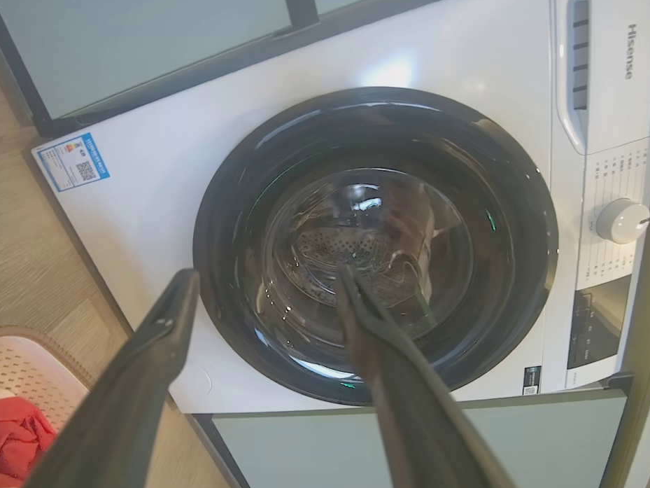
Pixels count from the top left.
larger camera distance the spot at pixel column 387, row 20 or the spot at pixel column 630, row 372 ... the spot at pixel column 630, row 372
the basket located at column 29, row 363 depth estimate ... 33.7 cm
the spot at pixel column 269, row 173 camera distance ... 42.7 cm
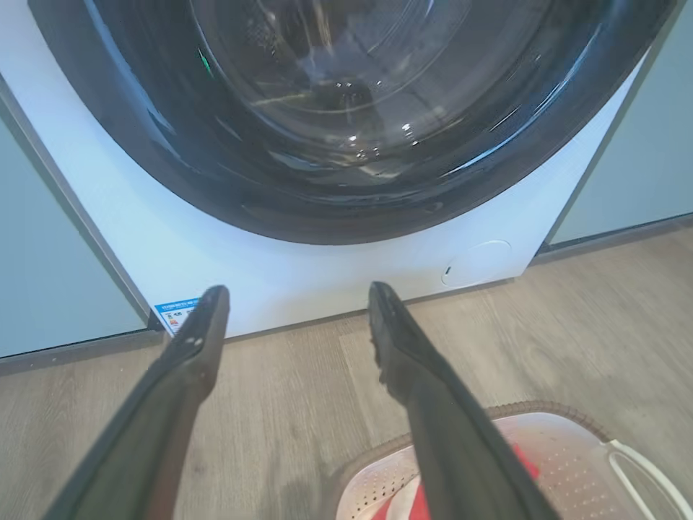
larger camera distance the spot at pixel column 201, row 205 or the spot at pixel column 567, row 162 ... the spot at pixel column 567, row 162
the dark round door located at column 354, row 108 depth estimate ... 34.2 cm
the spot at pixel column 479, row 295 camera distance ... 65.1 cm
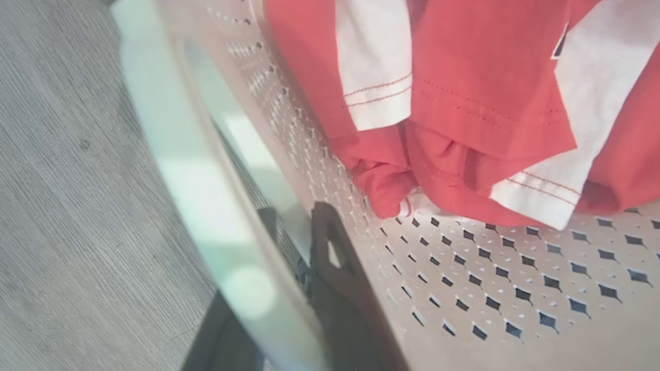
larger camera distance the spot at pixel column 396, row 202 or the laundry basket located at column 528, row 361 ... the spot at pixel column 396, row 202
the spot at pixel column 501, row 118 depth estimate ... 16.9 cm
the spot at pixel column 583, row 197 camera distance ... 20.1 cm
